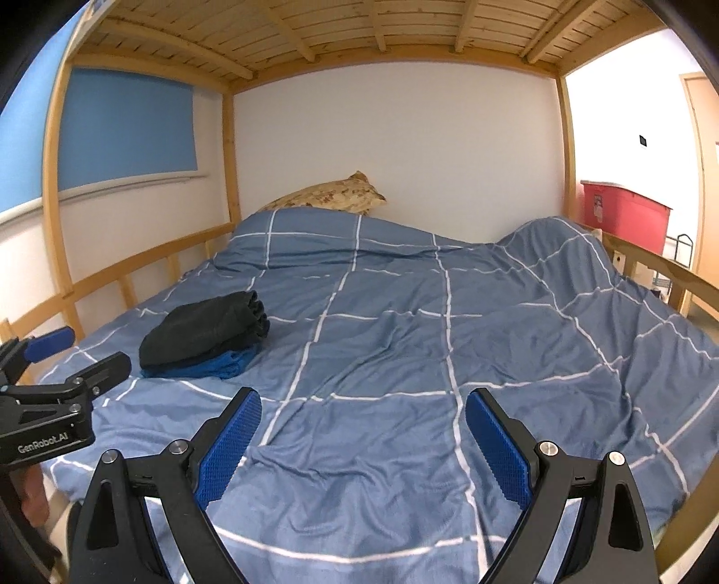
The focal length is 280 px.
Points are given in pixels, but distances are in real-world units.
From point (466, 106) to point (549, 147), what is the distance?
486 mm

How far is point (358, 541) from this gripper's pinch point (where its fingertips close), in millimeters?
191

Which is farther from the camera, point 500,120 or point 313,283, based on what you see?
point 500,120

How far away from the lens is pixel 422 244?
110.5cm

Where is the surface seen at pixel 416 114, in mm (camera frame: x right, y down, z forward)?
(264, -963, 1109)

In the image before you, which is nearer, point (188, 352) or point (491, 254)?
point (188, 352)

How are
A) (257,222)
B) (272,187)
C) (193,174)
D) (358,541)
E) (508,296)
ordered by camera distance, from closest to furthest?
(358,541), (508,296), (257,222), (193,174), (272,187)

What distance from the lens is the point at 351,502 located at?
242 millimetres

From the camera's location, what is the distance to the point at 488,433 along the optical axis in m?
0.09

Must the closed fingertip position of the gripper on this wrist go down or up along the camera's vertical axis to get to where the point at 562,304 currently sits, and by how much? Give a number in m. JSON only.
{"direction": "up", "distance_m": 0.050}

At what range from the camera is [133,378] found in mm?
418

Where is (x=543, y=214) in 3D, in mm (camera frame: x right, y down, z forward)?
(936, -493, 1158)

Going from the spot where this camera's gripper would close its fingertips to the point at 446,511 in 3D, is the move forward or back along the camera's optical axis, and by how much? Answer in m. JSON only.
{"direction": "forward", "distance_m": 0.090}

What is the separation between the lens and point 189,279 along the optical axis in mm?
932

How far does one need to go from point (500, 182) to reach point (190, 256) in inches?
61.74

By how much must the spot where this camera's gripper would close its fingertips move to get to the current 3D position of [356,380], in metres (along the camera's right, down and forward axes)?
(-0.013, 0.086, 0.340)

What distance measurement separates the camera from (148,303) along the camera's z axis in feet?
2.58

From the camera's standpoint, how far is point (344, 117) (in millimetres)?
1165

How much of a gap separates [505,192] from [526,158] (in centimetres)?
23.6

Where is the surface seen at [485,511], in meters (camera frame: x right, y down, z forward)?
(0.129, 0.213, 0.213)

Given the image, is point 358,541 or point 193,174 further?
point 193,174

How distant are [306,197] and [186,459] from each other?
1.12m

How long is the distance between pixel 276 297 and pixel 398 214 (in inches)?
32.08

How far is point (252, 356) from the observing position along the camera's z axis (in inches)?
20.79

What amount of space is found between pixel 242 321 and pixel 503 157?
1.36m

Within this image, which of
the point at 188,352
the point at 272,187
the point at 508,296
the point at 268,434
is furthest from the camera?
the point at 272,187

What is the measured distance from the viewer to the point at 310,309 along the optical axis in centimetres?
69.2
